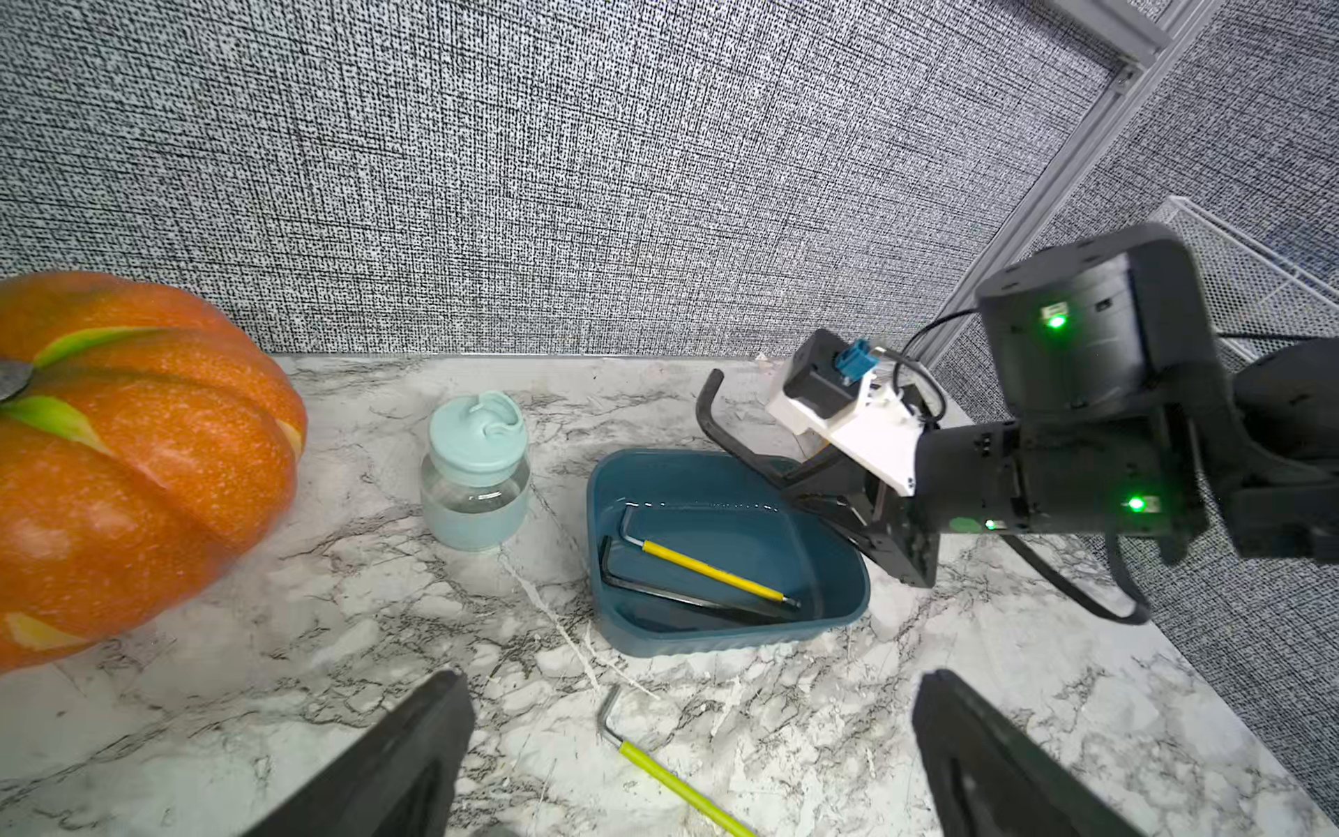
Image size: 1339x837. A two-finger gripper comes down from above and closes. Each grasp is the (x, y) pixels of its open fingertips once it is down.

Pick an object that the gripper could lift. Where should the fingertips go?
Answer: [[411, 458], [540, 456]]

